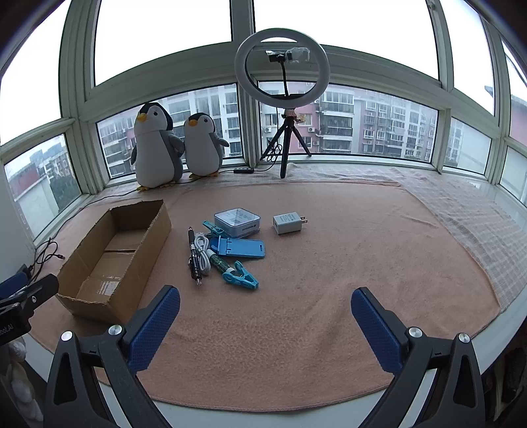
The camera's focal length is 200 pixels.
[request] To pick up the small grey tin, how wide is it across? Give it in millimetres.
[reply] approx. 76 millimetres
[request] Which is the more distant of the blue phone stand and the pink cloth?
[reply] the blue phone stand
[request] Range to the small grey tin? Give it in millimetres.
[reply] approx. 353 millimetres
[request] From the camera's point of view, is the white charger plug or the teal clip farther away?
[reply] the white charger plug
